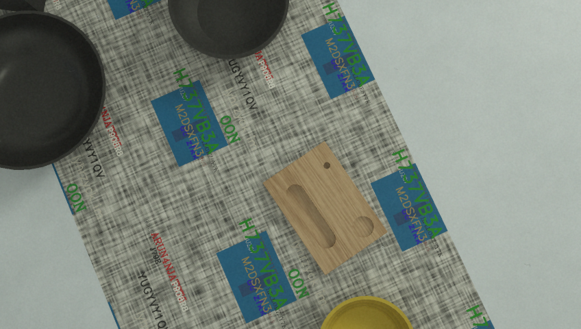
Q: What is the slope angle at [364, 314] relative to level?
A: Roughly 0 deg.
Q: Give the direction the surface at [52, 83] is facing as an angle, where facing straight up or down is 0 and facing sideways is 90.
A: Roughly 0 deg.
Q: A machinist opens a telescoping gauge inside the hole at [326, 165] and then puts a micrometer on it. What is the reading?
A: Roughly 0.7 centimeters.
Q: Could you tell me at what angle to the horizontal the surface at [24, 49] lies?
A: Roughly 34 deg.
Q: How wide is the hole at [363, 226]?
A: Roughly 2.1 centimeters.
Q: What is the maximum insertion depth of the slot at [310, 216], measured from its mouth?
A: Roughly 0.6 centimeters.
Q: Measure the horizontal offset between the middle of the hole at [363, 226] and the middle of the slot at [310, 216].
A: Roughly 5.3 centimeters.
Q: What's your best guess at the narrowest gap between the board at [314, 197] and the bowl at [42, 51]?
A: Roughly 17.0 centimeters.
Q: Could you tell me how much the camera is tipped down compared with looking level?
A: Roughly 84 deg.
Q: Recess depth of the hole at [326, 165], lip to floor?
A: Roughly 0.6 centimeters.
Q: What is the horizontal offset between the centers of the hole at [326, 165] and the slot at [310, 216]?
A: Roughly 5.3 centimeters.
